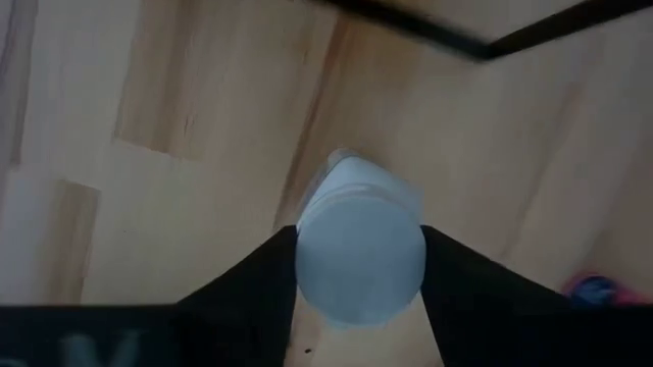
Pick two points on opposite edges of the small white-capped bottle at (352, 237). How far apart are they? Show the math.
Real size ≈ 3.6 cm
Edges: (297, 236), (424, 240)
Size in the image = √((424 - 297)² + (240 - 236)²) = 127 px
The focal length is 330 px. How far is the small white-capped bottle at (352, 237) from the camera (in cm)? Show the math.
Distance = focal length · real size / size in the image = 330 · 3.6 / 127 = 9.4 cm
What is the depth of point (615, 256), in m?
0.206
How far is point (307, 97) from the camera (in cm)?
17.3
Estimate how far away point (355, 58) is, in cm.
17.1
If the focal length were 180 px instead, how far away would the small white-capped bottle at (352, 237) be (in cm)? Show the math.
Distance = focal length · real size / size in the image = 180 · 3.6 / 127 = 5.1 cm
